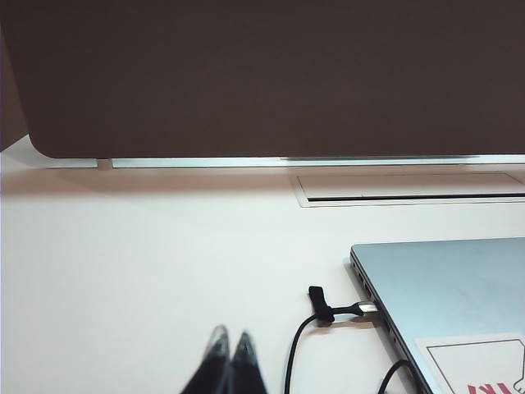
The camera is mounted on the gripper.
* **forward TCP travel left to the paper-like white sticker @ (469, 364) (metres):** 0.113
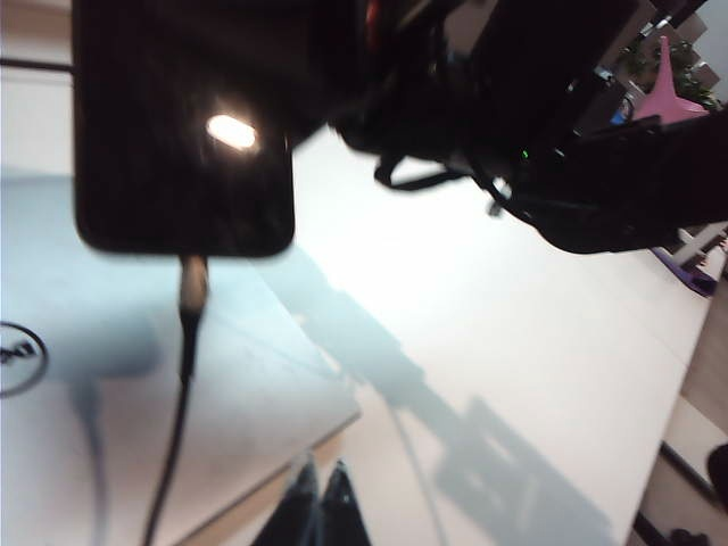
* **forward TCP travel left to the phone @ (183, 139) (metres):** 0.129
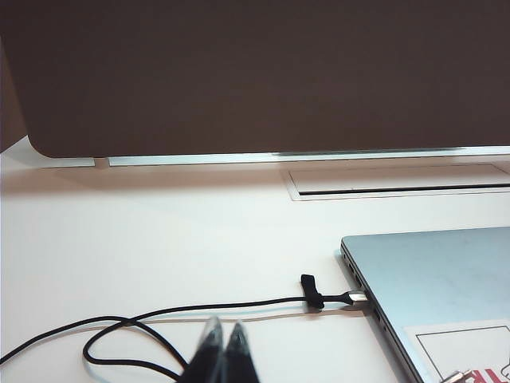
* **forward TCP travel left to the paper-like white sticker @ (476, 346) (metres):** 0.117
